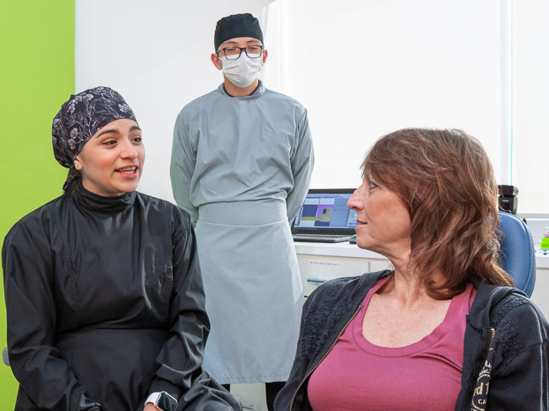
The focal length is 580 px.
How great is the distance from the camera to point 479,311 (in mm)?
1070

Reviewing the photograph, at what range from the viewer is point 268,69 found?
3.63 meters

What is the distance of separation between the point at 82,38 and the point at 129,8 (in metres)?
0.32

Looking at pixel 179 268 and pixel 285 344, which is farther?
pixel 285 344

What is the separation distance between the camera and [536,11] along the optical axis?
108 inches

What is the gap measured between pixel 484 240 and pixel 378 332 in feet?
0.93

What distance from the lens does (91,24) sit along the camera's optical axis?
2.68 m

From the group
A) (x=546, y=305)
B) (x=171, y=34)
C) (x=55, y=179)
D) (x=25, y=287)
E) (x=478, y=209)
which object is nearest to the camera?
(x=478, y=209)

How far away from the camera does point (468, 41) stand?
117 inches

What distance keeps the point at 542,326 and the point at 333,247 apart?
1.55 meters

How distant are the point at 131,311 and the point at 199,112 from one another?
3.38 feet

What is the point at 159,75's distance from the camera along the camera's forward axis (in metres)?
2.97

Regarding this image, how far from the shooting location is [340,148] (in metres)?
3.50

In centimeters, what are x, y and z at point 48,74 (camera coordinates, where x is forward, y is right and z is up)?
(249, -98, 57)

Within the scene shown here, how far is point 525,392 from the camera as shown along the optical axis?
95 cm

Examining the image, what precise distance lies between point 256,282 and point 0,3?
5.03ft

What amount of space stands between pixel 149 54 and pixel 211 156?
97cm

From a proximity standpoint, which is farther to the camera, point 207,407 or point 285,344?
point 285,344

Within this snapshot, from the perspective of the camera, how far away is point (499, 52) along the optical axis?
9.36ft

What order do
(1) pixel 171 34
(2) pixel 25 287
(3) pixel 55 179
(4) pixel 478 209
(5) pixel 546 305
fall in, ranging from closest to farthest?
(4) pixel 478 209 → (2) pixel 25 287 → (5) pixel 546 305 → (3) pixel 55 179 → (1) pixel 171 34

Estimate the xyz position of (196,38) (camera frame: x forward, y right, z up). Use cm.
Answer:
(317, -43, 92)

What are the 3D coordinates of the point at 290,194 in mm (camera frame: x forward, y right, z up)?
(2406, 66, 44)
